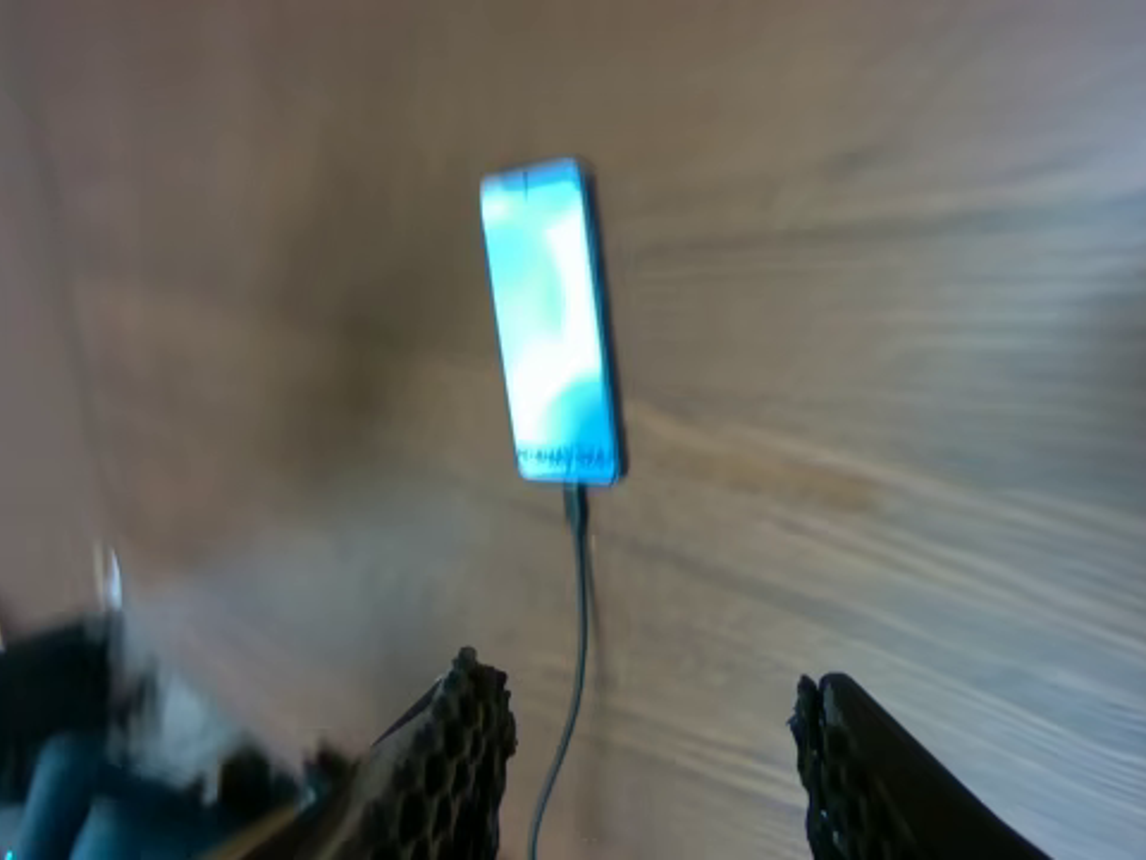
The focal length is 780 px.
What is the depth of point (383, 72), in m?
0.443
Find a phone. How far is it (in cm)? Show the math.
Pixel: (535, 199)
Edges: (530, 165), (572, 483)
Apparent size = sqrt((572 - 530)**2 + (483 - 165)**2) = 321 px
True size ~ 16.2 cm
Depth = focal length * true size / apparent size = 780 * 16.2 / 321 = 39.4 cm
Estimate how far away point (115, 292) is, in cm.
72.7
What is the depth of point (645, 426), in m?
0.385
